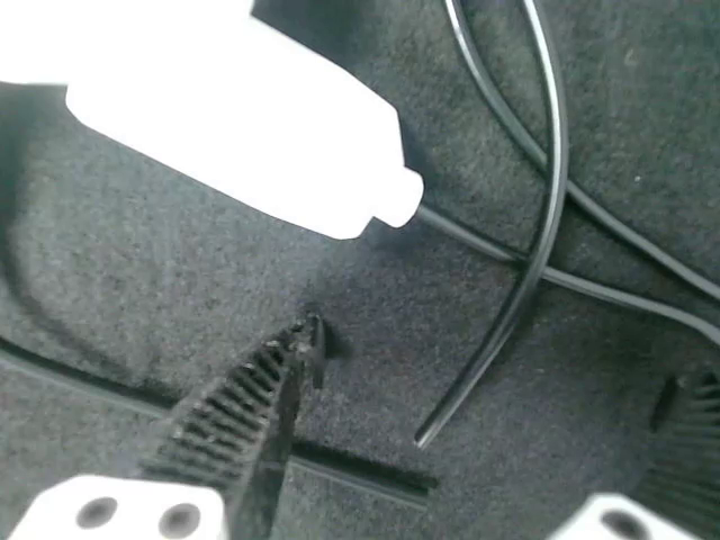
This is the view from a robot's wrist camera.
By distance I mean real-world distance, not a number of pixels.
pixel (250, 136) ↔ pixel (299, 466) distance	8.6 cm
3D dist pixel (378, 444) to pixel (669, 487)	6.2 cm
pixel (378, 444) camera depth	12.4 cm
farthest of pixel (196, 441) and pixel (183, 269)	pixel (183, 269)
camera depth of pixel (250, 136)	7.5 cm
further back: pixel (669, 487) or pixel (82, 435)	pixel (82, 435)
